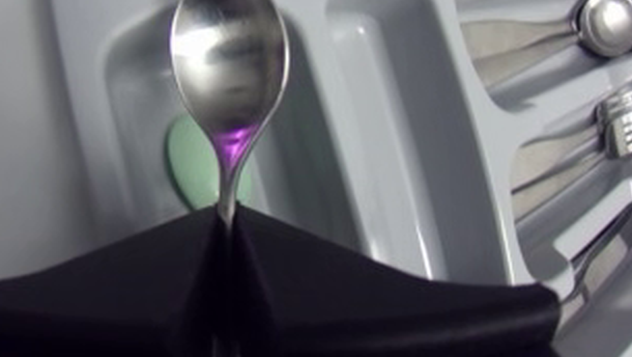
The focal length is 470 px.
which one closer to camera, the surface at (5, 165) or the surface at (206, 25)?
surface at (206, 25)
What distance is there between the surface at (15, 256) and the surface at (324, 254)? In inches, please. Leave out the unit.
4
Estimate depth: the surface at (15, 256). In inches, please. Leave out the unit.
5
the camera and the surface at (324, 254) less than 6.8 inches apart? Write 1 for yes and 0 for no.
1
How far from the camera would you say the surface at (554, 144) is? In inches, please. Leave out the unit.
9
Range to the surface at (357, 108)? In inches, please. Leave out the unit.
7
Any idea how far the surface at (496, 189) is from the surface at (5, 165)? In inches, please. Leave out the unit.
6
